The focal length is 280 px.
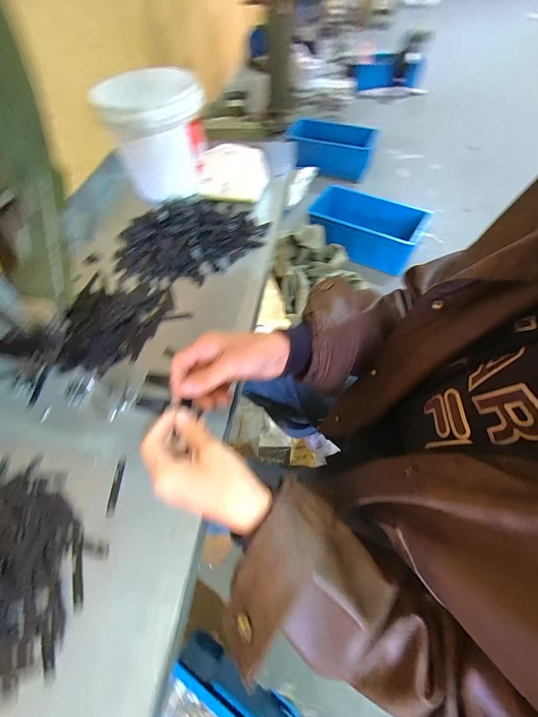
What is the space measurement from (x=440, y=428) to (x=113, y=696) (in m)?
0.341

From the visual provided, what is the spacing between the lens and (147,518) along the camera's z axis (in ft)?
0.961

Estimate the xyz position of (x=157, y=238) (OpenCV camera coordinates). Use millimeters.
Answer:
(-194, -208, 492)

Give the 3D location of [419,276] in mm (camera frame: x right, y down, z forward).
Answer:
(181, -98, 342)

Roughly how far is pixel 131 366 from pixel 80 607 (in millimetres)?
250

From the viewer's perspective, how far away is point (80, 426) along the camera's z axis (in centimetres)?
34.3

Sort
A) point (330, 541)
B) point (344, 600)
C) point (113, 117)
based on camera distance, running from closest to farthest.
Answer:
point (344, 600), point (330, 541), point (113, 117)

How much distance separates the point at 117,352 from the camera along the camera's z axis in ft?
1.298

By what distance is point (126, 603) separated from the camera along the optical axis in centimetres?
25.9

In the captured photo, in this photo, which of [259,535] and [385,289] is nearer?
[259,535]

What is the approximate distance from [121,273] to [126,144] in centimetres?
24.4

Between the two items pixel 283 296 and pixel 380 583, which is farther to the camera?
pixel 283 296

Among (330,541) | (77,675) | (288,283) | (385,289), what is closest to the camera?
(330,541)

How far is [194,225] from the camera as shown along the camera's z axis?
0.504m

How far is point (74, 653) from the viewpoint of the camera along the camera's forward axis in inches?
9.56

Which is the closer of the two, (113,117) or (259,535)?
(259,535)

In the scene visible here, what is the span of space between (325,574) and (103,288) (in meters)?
0.470

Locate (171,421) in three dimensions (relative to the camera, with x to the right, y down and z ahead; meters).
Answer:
(-0.087, 0.056, 0.252)

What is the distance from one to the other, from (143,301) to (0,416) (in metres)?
0.226

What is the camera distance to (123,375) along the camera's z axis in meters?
0.376

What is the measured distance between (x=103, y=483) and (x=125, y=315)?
8.84 inches

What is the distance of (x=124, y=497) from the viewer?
11.84 inches

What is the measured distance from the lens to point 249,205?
1.819ft
